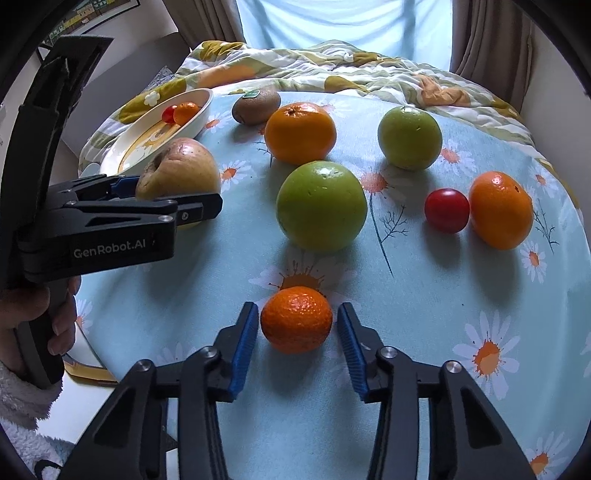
Input: depth from camera for the point at (294, 390)
A rough figure will do.
Output: about 0.11 metres
Input: What's the distance to the point at (467, 309) from the camera position? A rough figure will do.
Output: about 0.11 metres
Input: Tell me the distance from the viewpoint to the point at (198, 265). A rough figure will do.
Output: about 0.16 metres
